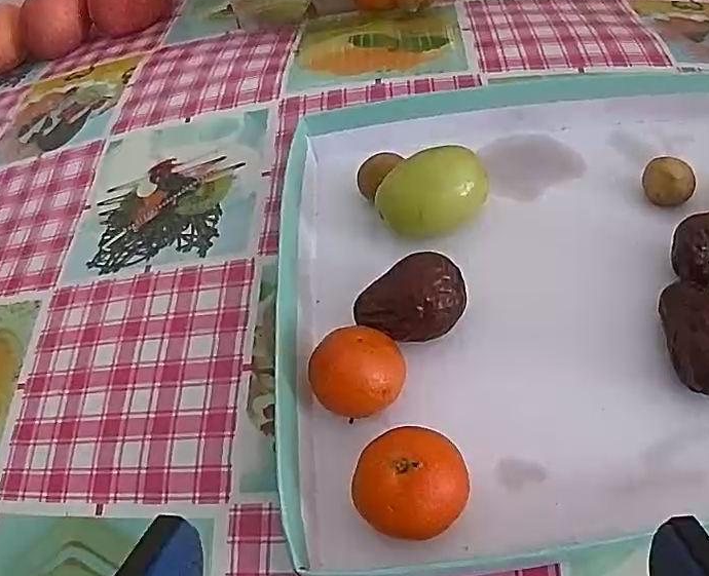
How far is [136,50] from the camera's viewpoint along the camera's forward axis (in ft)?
1.599

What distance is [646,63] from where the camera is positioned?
13.57 inches

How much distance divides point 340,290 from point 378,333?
0.051 m

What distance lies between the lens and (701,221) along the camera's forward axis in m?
0.236

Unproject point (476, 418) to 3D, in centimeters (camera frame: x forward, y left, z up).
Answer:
(23.2, -4.6, -4.9)

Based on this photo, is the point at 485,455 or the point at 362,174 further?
the point at 362,174

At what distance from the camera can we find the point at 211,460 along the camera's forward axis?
0.246 metres

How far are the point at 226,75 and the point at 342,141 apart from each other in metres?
0.132

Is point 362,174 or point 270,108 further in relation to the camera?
point 270,108

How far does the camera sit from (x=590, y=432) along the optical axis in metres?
0.220

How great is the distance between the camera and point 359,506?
0.198m

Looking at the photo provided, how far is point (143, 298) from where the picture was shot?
308 mm

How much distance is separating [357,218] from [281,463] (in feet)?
0.459

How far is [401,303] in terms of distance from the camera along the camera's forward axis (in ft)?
0.792

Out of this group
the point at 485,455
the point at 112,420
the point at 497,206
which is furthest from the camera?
the point at 497,206

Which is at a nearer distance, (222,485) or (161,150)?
(222,485)

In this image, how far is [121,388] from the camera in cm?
27.6

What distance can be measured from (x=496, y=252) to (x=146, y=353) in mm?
169

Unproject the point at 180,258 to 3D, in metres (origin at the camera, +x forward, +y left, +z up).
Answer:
(0.319, 0.090, 0.016)

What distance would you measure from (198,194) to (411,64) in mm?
153

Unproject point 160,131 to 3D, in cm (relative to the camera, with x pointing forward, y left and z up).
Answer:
(38.9, 12.6, 10.2)

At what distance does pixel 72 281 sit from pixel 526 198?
245mm

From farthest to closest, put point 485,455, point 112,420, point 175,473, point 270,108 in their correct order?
1. point 270,108
2. point 112,420
3. point 175,473
4. point 485,455
